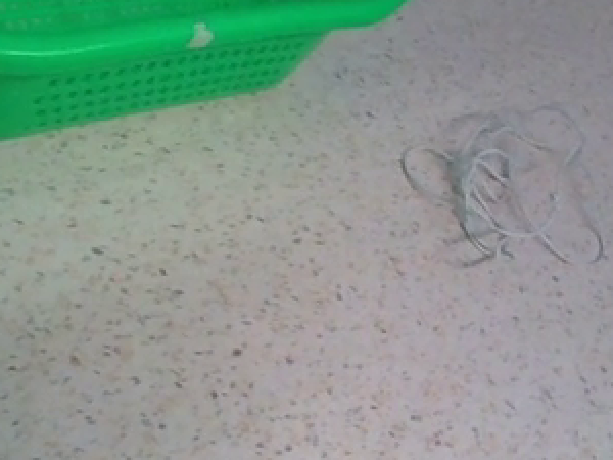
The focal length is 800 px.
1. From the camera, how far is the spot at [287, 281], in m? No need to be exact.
Its depth is about 0.38 m.
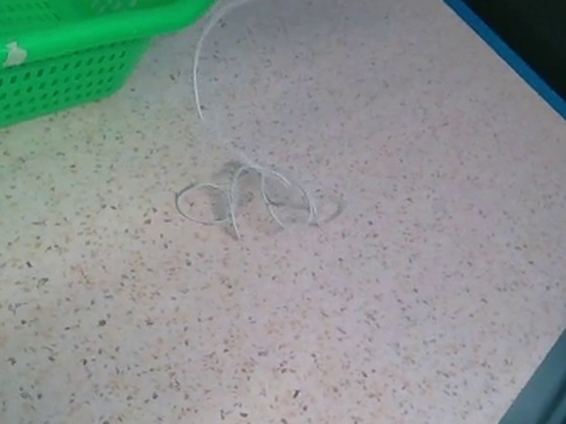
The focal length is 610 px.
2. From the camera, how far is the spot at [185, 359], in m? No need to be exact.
Its depth is about 0.31 m.
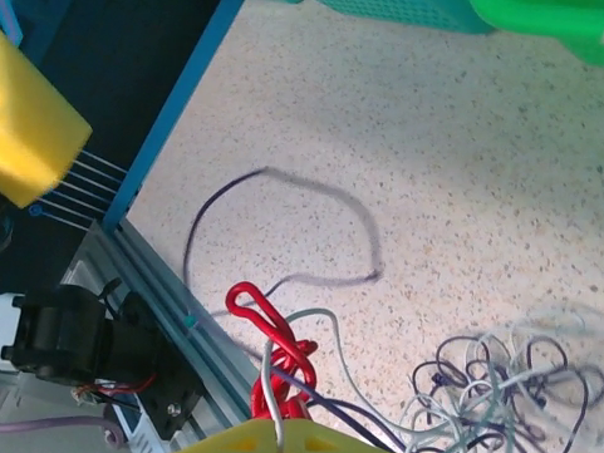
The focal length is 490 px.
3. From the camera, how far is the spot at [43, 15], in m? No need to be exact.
Its depth is about 0.62 m.
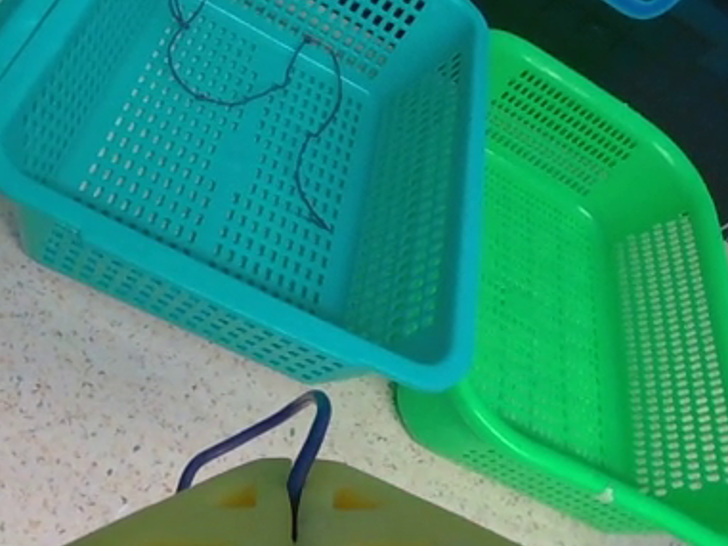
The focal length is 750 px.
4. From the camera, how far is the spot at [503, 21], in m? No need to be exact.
Its depth is about 0.67 m.
